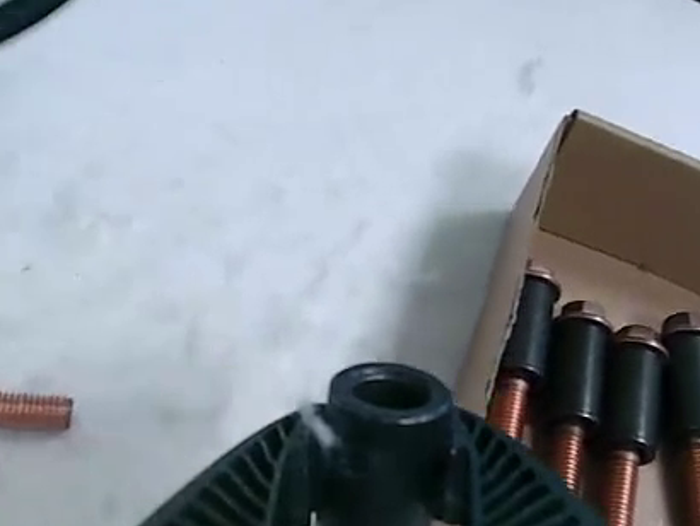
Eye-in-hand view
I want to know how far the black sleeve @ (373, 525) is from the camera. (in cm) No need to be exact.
Approximately 12 centimetres.
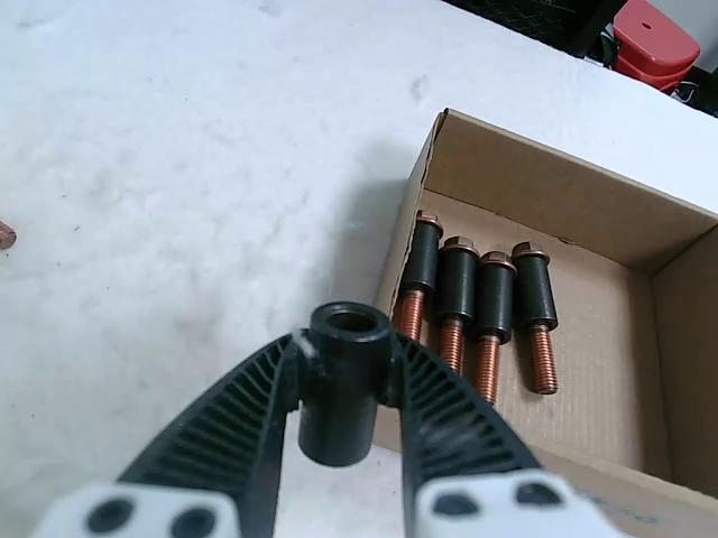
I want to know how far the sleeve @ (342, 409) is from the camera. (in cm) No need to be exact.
Approximately 13 centimetres.
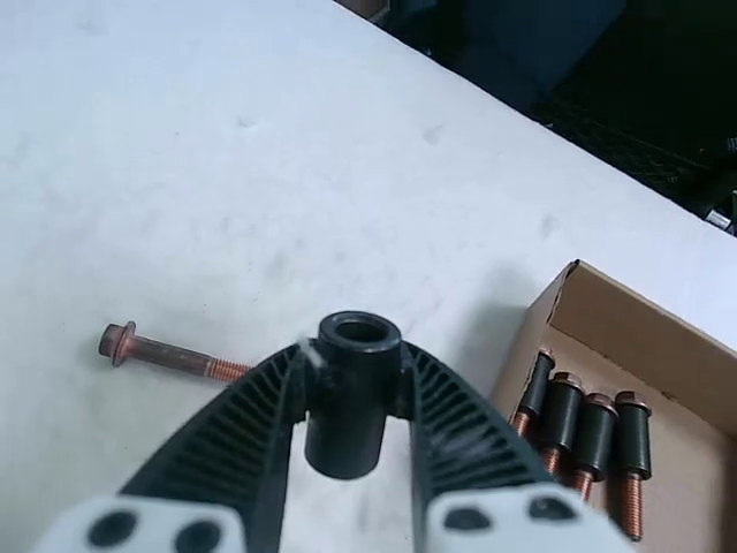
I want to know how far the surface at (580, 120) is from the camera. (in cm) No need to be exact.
Approximately 61 centimetres.
